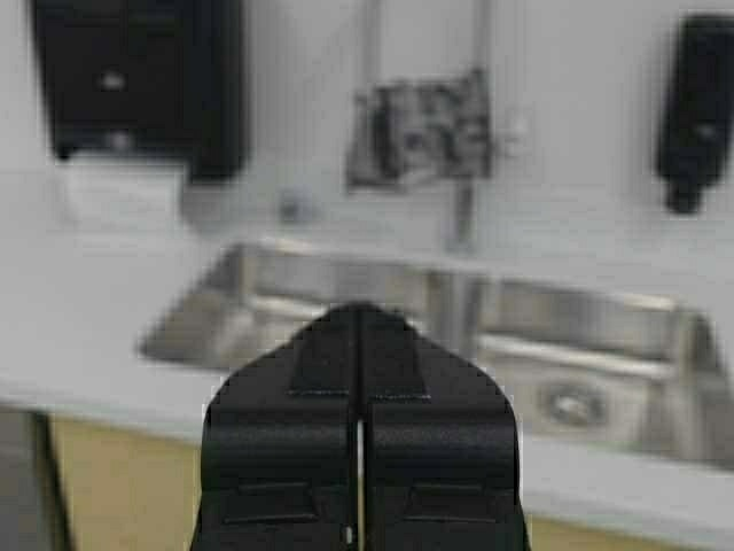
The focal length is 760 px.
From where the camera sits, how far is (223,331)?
115.0cm

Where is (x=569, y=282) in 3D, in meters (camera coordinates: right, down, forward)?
(0.297, -0.019, 1.119)

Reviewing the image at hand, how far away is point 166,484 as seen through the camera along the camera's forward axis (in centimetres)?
89.7

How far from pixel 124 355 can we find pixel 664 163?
74.6 centimetres

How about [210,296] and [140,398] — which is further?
[210,296]

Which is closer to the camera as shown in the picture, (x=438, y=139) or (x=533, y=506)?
(x=533, y=506)

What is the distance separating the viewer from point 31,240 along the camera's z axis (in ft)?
3.780

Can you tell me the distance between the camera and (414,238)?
122.3cm

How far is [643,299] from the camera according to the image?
3.586ft

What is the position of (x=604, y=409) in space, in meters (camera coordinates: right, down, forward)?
(0.336, 0.160, 1.076)

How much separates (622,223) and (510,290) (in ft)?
0.673

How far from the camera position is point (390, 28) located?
1.124 meters

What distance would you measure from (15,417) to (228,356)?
12.42 inches

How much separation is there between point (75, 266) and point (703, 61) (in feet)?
2.907

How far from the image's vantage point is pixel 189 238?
118.2cm

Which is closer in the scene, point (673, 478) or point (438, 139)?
point (673, 478)

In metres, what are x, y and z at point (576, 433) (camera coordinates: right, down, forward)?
(0.285, 0.188, 1.038)

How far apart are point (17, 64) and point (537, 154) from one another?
34.90 inches

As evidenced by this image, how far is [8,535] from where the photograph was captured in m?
1.017

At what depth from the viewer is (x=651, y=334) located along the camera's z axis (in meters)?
1.107

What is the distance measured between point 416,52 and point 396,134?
0.737 ft
